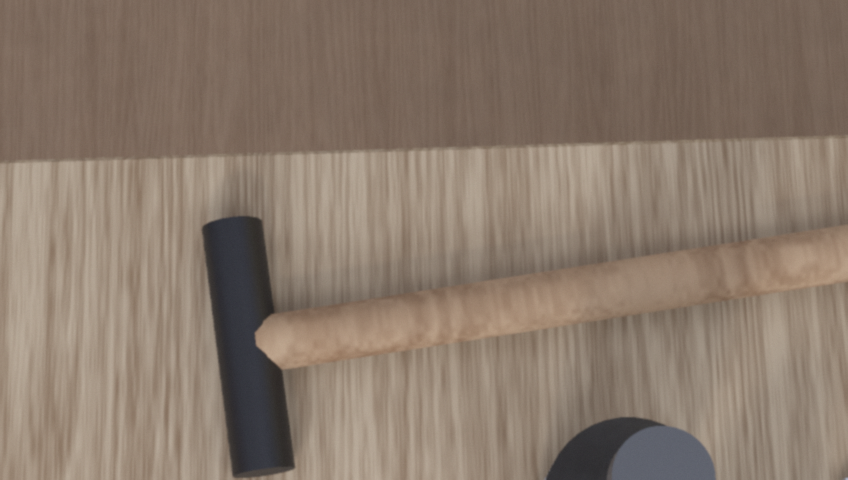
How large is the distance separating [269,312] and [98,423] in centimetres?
9.1

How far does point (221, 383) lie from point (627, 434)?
0.720 ft

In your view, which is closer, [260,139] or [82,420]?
[82,420]

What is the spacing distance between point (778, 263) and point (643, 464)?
24.6cm

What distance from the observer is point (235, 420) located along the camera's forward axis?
0.68m

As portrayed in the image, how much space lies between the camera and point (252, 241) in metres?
0.70

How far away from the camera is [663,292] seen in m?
0.69

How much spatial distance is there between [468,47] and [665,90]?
205 millimetres

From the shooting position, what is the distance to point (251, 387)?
683 millimetres

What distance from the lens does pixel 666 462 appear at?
0.47m

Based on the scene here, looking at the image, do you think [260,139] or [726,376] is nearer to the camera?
[726,376]

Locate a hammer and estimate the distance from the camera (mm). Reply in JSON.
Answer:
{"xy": [458, 314], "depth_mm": 689}

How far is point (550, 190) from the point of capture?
2.388ft

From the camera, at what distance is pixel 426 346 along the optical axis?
0.70 meters

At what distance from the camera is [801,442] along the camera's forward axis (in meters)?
0.70

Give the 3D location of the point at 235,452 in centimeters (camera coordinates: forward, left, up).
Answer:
(68.1, 7.9, -8.9)

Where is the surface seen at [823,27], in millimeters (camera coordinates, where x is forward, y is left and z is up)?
(1652, -408, 217)
